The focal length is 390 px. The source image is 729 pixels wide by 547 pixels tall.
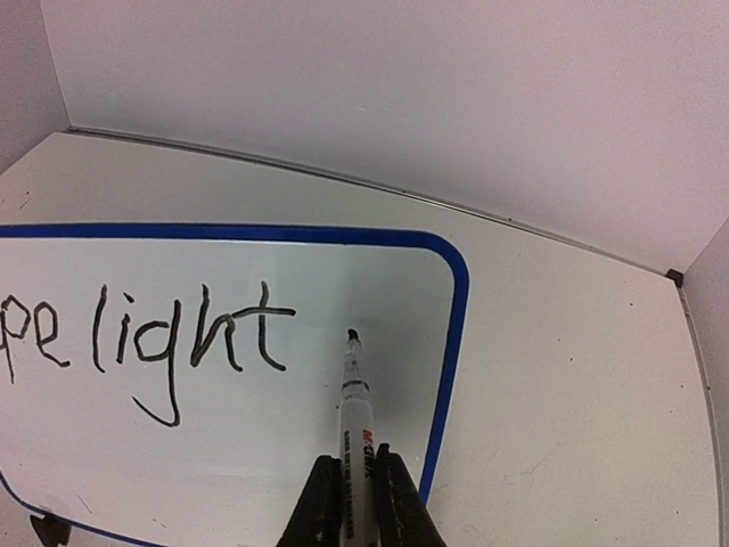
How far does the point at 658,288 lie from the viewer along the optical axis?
441 millimetres

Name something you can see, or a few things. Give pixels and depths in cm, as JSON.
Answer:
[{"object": "black marker", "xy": [355, 411], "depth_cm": 10.5}]

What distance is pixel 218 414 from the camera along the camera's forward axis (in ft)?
0.558

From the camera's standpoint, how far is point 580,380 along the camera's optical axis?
34.0 centimetres

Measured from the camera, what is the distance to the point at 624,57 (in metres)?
0.315

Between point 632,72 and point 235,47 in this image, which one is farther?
point 235,47

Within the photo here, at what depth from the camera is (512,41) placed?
35.3 cm

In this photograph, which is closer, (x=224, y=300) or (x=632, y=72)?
(x=224, y=300)

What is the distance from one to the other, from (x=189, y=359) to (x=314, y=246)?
0.252 ft

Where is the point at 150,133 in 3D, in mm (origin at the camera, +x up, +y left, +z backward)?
(246, 361, -596)

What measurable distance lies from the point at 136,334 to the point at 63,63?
0.712 meters

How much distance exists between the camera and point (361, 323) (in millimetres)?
163

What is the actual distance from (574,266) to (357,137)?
33.3cm

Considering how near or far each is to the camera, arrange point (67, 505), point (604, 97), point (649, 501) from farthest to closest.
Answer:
1. point (604, 97)
2. point (649, 501)
3. point (67, 505)

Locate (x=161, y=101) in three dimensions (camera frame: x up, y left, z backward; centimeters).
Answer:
(27.9, 31.6, -54.1)

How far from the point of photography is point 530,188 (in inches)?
18.93

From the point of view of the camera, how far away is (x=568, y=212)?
48.4cm

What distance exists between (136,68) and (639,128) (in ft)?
2.372
